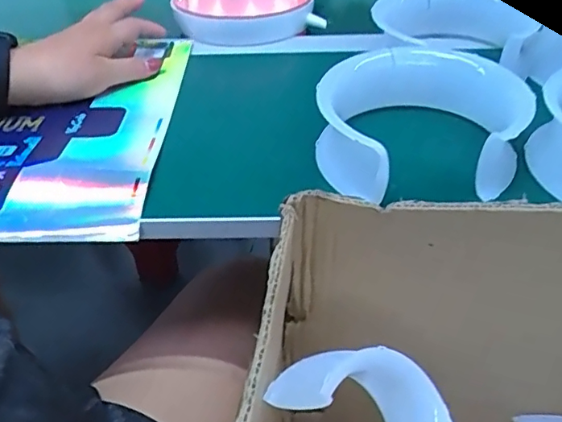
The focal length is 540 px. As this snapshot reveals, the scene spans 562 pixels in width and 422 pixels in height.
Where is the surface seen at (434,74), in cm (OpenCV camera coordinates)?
(12.1, -10.7, 42.5)

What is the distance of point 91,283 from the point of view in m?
1.37

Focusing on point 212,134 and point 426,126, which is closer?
point 426,126

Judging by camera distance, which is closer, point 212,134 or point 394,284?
point 394,284

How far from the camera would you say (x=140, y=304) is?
1309mm

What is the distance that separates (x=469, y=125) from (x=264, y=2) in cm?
27.3

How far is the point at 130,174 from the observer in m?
0.40

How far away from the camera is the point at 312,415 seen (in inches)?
19.15

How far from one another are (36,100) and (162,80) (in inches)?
4.60

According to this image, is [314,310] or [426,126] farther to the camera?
[426,126]

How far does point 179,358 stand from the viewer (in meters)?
0.46

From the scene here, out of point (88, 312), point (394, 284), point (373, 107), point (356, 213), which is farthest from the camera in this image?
point (88, 312)

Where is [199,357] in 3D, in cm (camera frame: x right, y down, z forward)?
(-7.0, 12.4, 46.0)

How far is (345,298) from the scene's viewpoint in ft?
1.33

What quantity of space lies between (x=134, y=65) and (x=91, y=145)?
0.380ft

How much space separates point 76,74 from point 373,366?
0.35 m

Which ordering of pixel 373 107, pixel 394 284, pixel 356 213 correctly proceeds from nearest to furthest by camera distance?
pixel 356 213 → pixel 394 284 → pixel 373 107

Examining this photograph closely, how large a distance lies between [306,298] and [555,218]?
0.17m

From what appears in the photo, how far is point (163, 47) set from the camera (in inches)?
22.50

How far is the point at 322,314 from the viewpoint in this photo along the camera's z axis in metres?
0.40

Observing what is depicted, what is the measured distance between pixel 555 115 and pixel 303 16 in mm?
333

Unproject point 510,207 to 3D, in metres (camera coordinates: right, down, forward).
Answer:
(0.130, -0.002, 0.305)

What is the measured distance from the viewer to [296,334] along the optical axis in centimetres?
42.3
